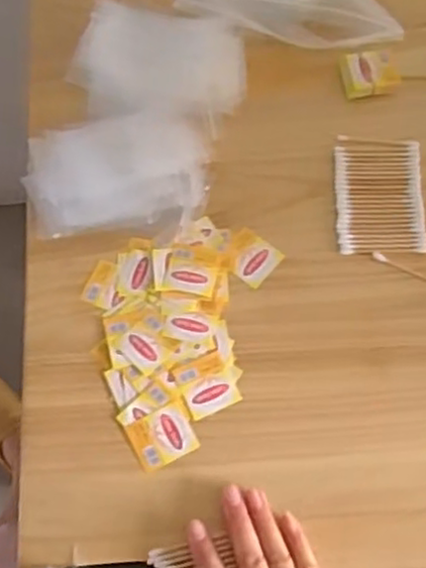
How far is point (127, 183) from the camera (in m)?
0.57
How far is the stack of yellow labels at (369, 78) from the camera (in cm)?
62.0
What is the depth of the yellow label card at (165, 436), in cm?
50.7
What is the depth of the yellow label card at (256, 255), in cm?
56.4
